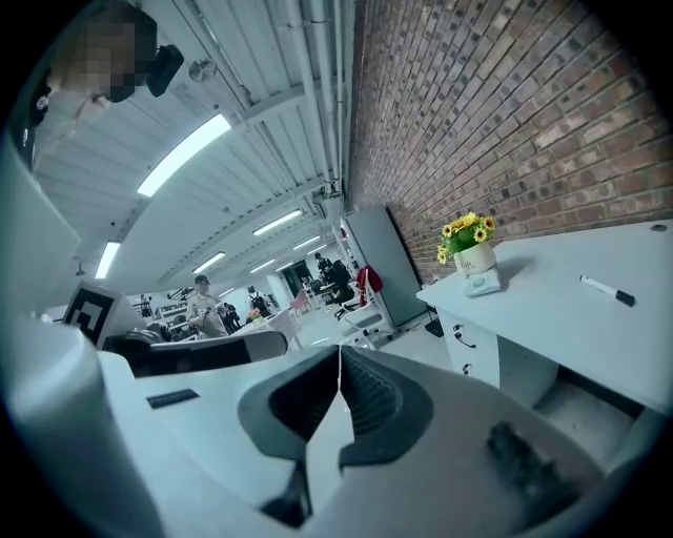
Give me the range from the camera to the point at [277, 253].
4.01 m

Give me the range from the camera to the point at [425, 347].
1.26 m

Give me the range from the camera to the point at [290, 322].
2.01 m

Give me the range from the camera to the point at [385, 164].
1.41 m

